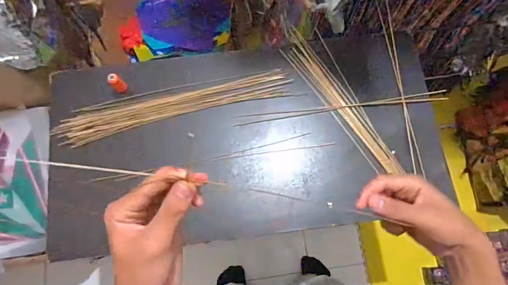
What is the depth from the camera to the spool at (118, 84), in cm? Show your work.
Edges: (108, 74), (126, 92)
Physical size across the view: about 5.2 cm
Apparent size = sqrt((126 - 108)^2 + (92 - 74)^2) = 25 px
Focal length: about 360 px
Distance = focal length * physical size / apparent size = 360 * 5.2 / 25 = 74.9 cm
